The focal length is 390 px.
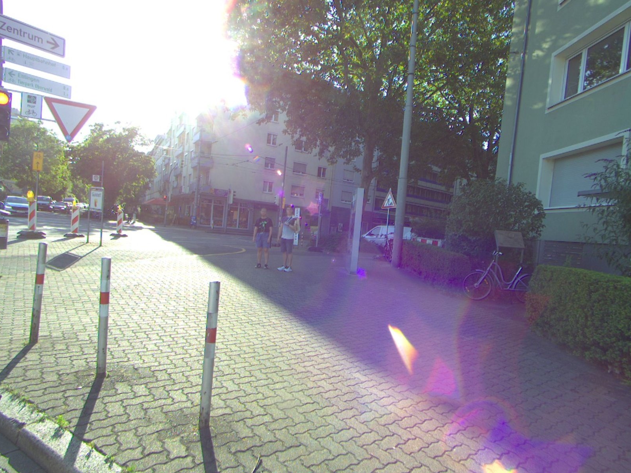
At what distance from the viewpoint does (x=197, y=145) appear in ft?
149

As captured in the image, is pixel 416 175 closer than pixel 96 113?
No

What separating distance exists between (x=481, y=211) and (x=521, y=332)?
4729 millimetres

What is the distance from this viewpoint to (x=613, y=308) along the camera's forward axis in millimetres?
4183

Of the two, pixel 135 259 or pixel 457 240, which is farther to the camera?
pixel 135 259

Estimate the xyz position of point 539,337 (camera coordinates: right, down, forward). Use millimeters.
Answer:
(3329, 1444, 5710)

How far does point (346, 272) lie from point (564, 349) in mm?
6751

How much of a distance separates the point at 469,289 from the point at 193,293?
5.97 m

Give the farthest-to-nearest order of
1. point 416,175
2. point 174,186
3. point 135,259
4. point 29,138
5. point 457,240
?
1. point 29,138
2. point 174,186
3. point 416,175
4. point 135,259
5. point 457,240

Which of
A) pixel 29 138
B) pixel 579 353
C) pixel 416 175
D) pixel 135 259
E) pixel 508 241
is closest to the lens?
pixel 579 353

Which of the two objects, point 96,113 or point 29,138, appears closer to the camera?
point 96,113

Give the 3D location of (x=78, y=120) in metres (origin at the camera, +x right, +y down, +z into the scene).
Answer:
(-4.32, -2.03, 7.18)

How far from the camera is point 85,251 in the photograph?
11.1m

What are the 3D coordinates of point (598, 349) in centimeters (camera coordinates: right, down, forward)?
(333, 128, 452)

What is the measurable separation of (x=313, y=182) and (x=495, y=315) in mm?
43046

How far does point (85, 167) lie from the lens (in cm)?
4344

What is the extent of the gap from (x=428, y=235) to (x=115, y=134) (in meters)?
40.4

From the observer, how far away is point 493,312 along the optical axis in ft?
24.5

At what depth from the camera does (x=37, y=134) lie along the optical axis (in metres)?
71.9

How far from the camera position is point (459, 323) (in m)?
6.36

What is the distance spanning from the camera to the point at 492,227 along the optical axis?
9.15 m

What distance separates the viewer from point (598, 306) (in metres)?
4.39

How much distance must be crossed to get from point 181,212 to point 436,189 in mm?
40102
